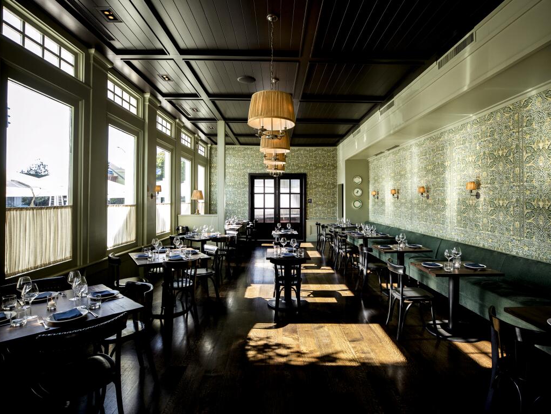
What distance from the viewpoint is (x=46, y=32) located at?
4.06m

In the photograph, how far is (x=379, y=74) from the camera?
219 inches

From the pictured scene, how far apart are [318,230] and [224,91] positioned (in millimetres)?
6166

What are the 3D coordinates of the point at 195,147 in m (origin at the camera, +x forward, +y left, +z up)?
(11.08, 2.85, 2.12)

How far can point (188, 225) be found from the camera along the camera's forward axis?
953 centimetres

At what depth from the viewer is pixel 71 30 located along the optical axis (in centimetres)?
429

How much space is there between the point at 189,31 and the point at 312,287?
15.9 ft

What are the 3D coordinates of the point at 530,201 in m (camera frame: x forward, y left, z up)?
(4.41, -3.70, 0.08)

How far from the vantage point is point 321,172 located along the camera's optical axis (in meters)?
12.7

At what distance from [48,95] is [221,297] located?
12.8 ft

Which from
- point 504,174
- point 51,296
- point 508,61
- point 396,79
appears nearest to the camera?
point 51,296

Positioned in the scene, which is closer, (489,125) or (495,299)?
(495,299)

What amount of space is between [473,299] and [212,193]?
33.4 feet

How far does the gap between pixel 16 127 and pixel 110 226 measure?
2560 millimetres

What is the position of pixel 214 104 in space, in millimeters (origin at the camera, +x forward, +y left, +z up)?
(7509, 1467, 2476)

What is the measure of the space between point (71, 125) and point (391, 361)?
17.3 feet

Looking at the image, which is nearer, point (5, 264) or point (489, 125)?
point (5, 264)

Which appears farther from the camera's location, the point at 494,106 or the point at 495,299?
the point at 494,106

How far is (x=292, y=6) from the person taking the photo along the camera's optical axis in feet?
12.2

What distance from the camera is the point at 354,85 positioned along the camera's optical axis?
6163 millimetres

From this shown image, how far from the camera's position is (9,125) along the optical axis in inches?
139

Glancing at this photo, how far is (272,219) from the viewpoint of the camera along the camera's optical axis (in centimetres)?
1278

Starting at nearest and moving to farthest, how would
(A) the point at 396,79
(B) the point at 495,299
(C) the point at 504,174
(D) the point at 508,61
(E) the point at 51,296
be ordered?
(E) the point at 51,296 → (D) the point at 508,61 → (B) the point at 495,299 → (C) the point at 504,174 → (A) the point at 396,79
